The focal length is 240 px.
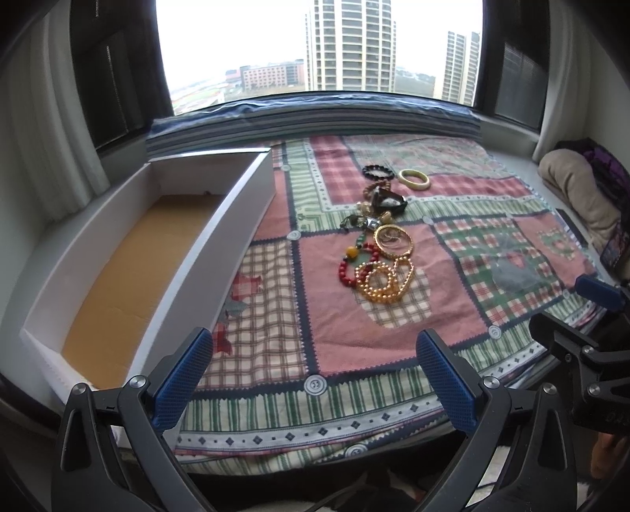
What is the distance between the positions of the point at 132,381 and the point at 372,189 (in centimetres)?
49.9

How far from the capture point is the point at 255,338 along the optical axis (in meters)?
0.276

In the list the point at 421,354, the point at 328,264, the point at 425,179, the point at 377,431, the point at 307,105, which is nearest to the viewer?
the point at 421,354

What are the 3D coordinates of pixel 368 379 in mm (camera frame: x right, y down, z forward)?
(59, 126, 233)

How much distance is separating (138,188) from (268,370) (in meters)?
0.474

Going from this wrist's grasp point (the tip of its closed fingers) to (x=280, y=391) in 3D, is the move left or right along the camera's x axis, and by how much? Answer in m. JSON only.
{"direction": "left", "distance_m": 0.033}

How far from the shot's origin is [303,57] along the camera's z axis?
613 mm

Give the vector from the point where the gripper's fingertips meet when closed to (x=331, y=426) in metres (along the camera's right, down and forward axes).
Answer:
(0.019, 0.131, 0.072)

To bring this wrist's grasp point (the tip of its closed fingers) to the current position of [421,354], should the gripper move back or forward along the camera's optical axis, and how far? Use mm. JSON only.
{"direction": "back", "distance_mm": 29}

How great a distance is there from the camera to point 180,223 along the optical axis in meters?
0.431

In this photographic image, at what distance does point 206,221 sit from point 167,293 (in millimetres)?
254

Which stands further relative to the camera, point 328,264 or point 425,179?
point 425,179

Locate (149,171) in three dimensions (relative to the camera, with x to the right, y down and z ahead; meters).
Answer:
(-0.376, -0.206, 0.439)

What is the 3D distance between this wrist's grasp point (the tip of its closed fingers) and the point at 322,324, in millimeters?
163

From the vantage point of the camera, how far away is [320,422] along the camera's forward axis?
20.5 centimetres

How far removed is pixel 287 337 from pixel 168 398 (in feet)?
0.709

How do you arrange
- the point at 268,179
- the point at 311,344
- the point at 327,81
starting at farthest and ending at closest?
1. the point at 327,81
2. the point at 268,179
3. the point at 311,344

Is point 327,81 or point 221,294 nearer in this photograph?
point 221,294

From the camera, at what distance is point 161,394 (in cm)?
6.1

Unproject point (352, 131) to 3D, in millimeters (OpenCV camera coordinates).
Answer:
(123, -403, 675)

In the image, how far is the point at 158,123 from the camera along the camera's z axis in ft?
1.950

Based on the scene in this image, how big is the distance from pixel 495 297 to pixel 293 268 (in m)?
0.316

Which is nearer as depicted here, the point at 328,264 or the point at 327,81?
the point at 328,264

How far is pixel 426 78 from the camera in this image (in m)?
0.670

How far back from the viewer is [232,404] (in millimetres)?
215

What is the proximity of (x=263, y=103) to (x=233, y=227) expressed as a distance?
1.785ft

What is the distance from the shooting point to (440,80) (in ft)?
2.211
